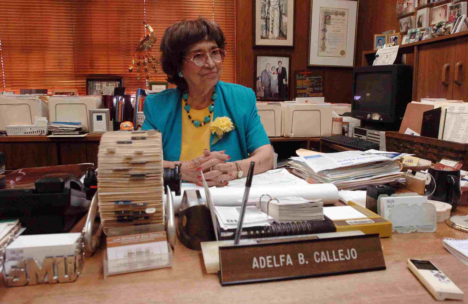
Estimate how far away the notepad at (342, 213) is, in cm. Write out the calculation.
Edges: (323, 214), (361, 212)
Real size parallel to the image plane ≈ 9.2 cm
Size in pixels = √((361 − 323)² + (214 − 212)²) = 38 px
Focal length ≈ 330 px
Depth = focal length × real size ÷ size in pixels = 330 × 9.2 ÷ 38 = 79.9 cm
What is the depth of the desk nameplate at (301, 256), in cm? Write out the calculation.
Edges: (219, 266), (382, 249)
Real size parallel to the image plane ≈ 30.0 cm
Size in pixels = √((382 − 219)² + (266 − 249)²) = 164 px
Depth = focal length × real size ÷ size in pixels = 330 × 30.0 ÷ 164 = 60.4 cm
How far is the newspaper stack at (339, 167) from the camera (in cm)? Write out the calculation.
Edges: (296, 174), (401, 163)
Real size parallel to the image plane ≈ 36.1 cm
Size in pixels = √((401 − 296)² + (174 − 163)²) = 106 px
Depth = focal length × real size ÷ size in pixels = 330 × 36.1 ÷ 106 = 112.4 cm
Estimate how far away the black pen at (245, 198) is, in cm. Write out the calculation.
Edges: (253, 161), (236, 244)
Real size parallel to the image plane ≈ 15.7 cm
Size in pixels = √((253 − 236)² + (244 − 161)²) = 85 px
Depth = focal length × real size ÷ size in pixels = 330 × 15.7 ÷ 85 = 61.0 cm
